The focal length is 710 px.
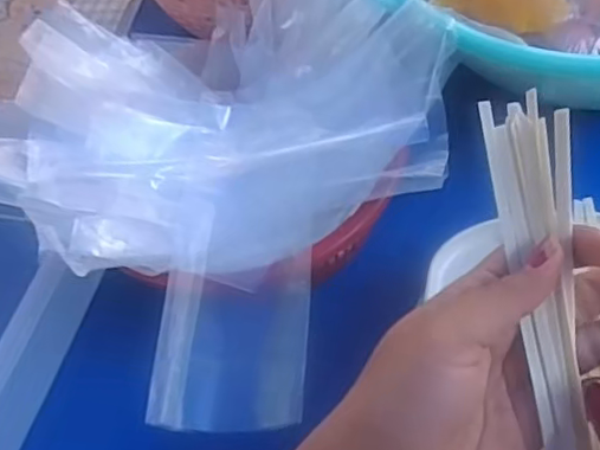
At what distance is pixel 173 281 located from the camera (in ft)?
1.16

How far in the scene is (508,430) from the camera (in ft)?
0.90

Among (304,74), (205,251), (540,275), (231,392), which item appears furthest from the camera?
(304,74)

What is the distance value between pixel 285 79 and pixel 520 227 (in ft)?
0.60

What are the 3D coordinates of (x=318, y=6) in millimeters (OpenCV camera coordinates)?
(11, -121, 397)

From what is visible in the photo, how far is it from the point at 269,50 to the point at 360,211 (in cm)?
11.6

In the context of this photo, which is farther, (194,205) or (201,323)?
(194,205)

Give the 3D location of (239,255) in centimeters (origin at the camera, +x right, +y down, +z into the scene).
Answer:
(-2.9, 1.5, 36.5)

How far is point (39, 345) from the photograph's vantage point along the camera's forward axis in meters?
0.40

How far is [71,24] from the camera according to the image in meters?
0.41

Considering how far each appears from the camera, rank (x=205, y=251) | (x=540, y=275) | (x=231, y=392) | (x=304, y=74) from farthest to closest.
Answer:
(x=304, y=74) > (x=205, y=251) > (x=231, y=392) > (x=540, y=275)

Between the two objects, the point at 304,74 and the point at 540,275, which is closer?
the point at 540,275

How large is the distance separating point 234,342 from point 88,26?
7.81 inches

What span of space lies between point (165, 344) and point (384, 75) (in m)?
0.17

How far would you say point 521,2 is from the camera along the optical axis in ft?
1.23

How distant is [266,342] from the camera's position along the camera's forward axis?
0.33m

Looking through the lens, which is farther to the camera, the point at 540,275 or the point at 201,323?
the point at 201,323

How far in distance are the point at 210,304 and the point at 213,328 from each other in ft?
0.04

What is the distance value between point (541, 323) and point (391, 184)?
4.76 inches

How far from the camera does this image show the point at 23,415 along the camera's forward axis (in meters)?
0.40

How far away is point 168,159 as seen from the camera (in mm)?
393

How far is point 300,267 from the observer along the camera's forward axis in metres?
0.34

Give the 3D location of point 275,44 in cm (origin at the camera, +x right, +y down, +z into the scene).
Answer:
(-1.3, -10.3, 41.2)
